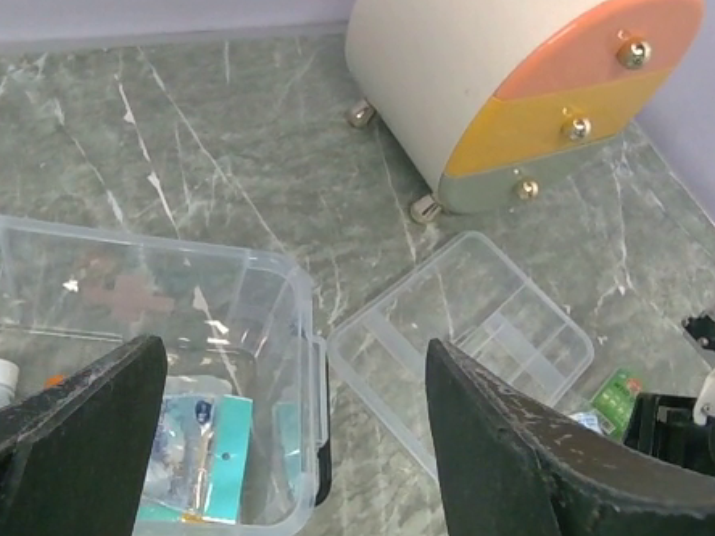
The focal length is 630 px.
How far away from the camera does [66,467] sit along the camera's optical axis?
9.0cm

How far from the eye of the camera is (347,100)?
65.9 centimetres

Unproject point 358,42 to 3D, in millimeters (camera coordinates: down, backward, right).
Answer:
(-196, -552, 0)

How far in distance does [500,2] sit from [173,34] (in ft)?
1.13

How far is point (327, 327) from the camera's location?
0.51 metres

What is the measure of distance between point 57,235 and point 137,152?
21.6 cm

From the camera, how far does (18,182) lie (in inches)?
19.03

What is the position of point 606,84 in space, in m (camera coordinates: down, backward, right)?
(-0.142, -0.501, 0.192)

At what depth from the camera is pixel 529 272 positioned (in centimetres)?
61.2

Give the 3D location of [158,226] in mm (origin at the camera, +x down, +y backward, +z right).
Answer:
(-34, -505, -162)

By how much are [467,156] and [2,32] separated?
0.43 m

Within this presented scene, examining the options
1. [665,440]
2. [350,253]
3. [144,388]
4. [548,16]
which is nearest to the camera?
[144,388]

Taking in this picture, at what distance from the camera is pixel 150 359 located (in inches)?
5.32

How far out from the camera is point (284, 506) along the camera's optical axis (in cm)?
33.6

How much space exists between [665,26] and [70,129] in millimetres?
479

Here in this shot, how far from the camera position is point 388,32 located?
51.1cm

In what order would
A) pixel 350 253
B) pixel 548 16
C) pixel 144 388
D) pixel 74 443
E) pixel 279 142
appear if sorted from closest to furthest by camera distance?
pixel 74 443 → pixel 144 388 → pixel 548 16 → pixel 350 253 → pixel 279 142

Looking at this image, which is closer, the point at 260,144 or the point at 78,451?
the point at 78,451

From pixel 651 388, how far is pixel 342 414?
30.1 cm

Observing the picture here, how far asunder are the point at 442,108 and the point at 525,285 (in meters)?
0.20

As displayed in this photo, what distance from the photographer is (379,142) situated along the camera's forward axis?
0.64 m

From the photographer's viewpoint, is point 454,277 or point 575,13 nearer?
point 575,13

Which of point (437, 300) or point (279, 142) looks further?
point (279, 142)
